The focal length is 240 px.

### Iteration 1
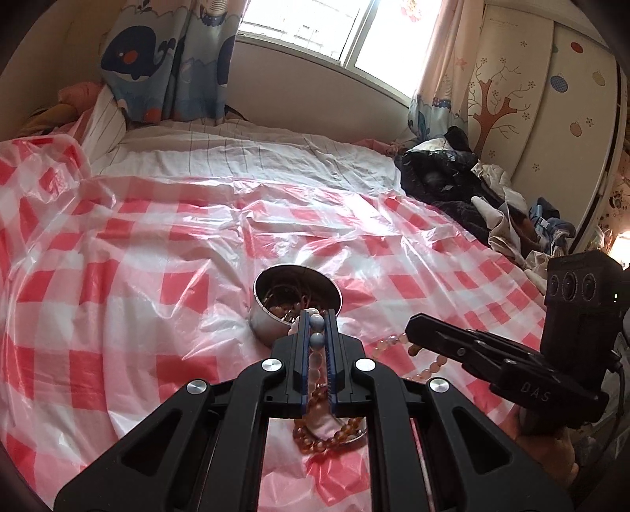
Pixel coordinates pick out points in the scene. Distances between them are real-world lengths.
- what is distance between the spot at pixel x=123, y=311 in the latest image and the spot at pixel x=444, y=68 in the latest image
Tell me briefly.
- 1576 millimeters
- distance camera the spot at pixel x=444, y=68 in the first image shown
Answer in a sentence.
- Its depth is about 881 millimeters.

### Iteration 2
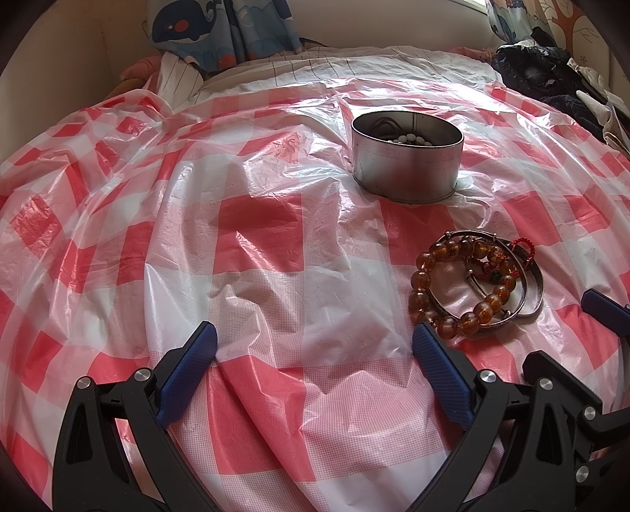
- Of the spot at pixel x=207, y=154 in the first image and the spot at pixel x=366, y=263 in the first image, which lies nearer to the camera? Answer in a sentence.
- The nearer one is the spot at pixel x=366, y=263 in the first image.
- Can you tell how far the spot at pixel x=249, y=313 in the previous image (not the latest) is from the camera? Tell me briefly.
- 261 millimeters from the camera.
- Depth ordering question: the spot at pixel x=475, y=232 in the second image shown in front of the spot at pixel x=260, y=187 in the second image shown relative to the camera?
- Yes.
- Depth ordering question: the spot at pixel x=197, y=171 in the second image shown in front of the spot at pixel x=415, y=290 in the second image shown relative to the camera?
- No.
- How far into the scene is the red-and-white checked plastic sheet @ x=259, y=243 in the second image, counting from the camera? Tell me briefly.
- 141 millimeters, roughly.
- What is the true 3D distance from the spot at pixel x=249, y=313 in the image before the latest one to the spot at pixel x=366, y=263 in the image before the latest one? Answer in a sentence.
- I get 220 millimeters.
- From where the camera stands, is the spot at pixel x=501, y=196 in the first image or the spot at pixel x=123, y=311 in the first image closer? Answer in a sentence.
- That's the spot at pixel x=123, y=311 in the first image.
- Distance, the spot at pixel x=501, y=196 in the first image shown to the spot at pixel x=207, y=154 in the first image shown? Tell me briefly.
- Roughly 1053 millimeters in a straight line.
